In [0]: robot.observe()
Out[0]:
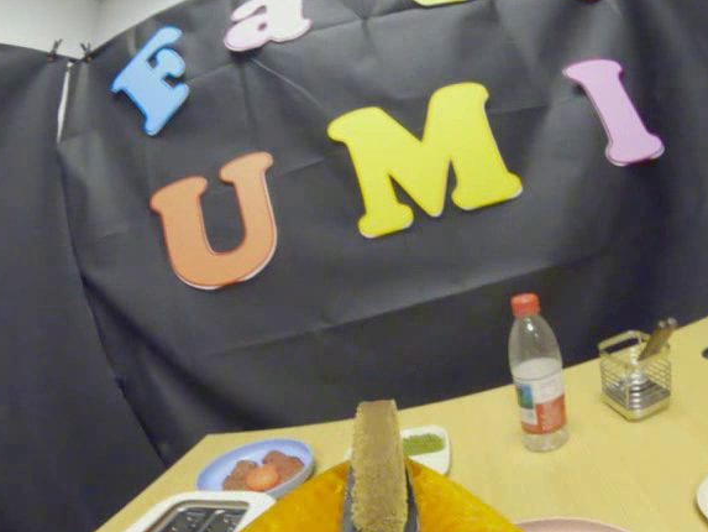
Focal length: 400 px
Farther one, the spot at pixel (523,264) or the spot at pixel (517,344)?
The spot at pixel (523,264) is further away.

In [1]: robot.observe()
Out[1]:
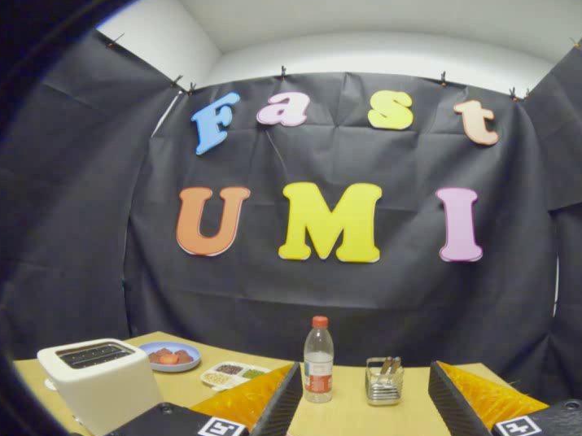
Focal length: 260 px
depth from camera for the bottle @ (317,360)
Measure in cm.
It's roughly 44.9 centimeters from the lens.

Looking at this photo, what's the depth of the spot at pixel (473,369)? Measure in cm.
Roughly 46.8 centimeters from the viewpoint.

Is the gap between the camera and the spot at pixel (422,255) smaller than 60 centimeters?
no

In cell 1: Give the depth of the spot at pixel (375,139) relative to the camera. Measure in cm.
That's 97.3 centimeters.

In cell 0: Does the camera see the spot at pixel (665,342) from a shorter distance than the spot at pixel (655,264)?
yes

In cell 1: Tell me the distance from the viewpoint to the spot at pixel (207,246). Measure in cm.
About 98.7 centimeters from the camera.

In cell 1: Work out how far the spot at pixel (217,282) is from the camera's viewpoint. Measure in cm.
The spot at pixel (217,282) sits about 93.3 centimeters away.

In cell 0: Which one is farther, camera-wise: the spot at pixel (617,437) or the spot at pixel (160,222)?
I think the spot at pixel (160,222).

